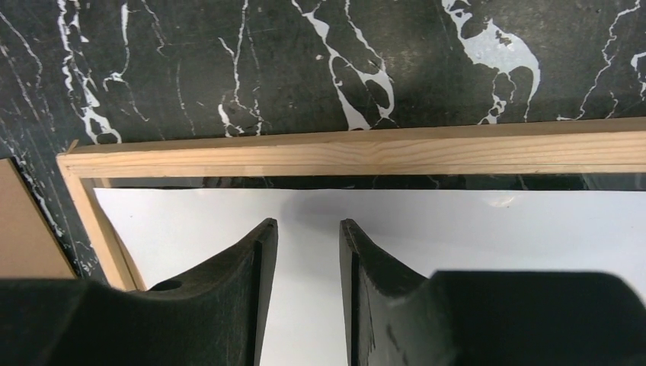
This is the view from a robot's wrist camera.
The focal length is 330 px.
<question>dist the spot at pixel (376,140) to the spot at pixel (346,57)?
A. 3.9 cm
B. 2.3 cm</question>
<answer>A. 3.9 cm</answer>
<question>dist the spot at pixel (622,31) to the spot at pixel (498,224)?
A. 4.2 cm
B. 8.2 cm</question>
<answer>B. 8.2 cm</answer>
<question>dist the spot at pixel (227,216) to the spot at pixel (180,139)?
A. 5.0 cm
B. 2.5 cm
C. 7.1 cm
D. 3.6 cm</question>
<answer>A. 5.0 cm</answer>
